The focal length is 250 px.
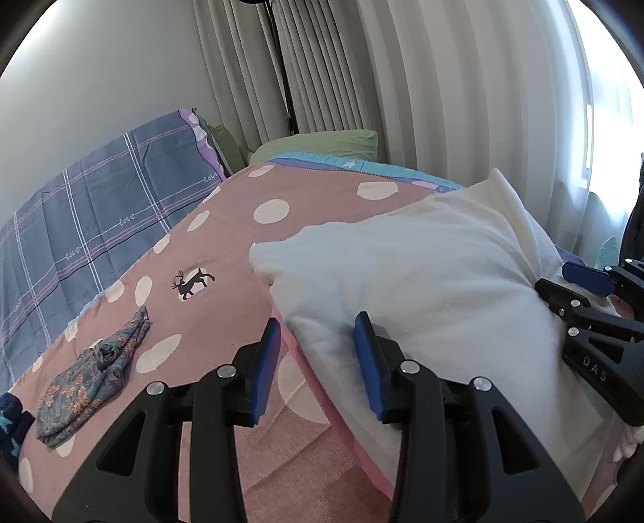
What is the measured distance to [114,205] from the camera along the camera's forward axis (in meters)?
0.640

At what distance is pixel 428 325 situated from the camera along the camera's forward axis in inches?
4.51

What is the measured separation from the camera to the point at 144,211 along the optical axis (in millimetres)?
702

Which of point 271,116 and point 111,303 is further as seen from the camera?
point 271,116

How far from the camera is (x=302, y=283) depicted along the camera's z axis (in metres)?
0.143

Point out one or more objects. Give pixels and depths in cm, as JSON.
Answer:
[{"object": "white garment", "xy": [423, 274], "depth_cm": 14.0}, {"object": "bed", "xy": [226, 258], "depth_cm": 37.3}]

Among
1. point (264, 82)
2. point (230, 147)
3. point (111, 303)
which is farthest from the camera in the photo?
point (230, 147)

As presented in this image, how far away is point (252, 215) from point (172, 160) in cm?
63.3

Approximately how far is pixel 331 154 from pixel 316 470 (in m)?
0.647

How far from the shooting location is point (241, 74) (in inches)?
34.25

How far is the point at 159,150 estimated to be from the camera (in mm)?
759

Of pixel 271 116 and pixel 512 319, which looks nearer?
pixel 512 319

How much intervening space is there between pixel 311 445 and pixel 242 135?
1308mm

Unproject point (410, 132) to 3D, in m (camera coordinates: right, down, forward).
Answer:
(0.296, -0.420, 0.687)

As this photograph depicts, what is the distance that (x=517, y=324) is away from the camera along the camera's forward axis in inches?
4.00

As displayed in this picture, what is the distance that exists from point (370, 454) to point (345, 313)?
74 millimetres

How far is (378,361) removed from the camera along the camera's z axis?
0.263ft

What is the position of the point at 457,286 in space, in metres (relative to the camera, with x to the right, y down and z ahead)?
(0.079, 0.014, 0.127)
